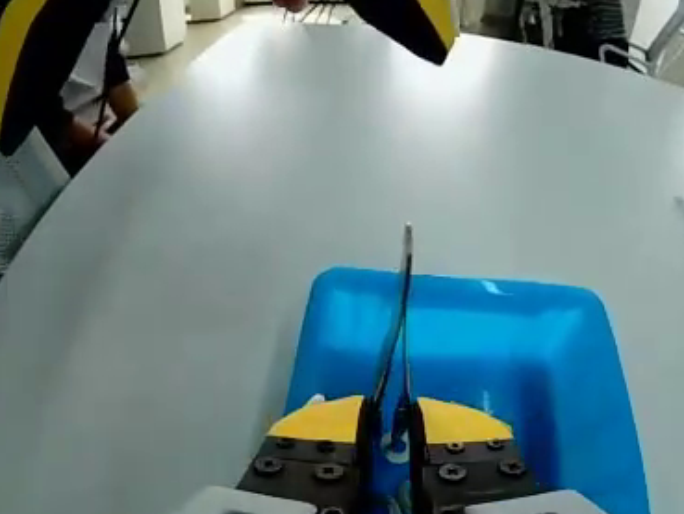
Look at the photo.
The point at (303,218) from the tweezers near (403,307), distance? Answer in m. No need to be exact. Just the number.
0.12

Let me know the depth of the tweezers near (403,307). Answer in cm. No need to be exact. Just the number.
16

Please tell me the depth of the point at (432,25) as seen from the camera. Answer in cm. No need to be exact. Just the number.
10

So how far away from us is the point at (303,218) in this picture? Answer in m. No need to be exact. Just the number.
0.26

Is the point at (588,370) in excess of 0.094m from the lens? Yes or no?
Yes.

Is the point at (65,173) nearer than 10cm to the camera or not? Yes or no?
No.

